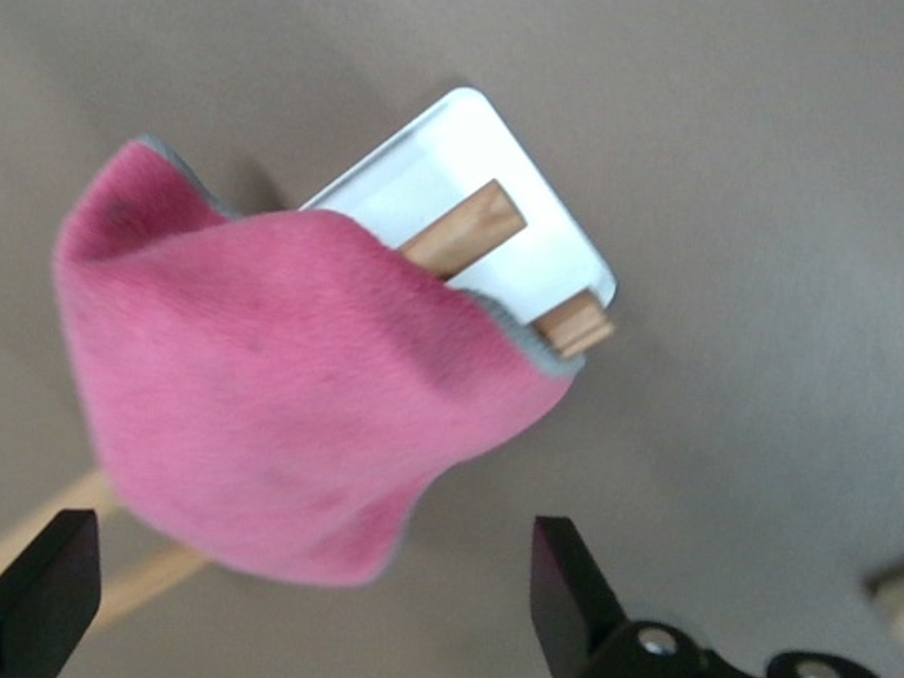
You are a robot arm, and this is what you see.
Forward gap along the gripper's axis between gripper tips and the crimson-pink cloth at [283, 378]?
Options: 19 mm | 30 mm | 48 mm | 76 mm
30 mm
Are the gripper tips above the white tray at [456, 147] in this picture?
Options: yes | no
no
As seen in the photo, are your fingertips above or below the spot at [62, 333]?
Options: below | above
below
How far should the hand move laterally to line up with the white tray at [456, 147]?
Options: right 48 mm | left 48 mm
right 48 mm
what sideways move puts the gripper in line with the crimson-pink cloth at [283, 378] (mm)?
Left 10 mm.
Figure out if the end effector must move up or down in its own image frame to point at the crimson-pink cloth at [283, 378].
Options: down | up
up
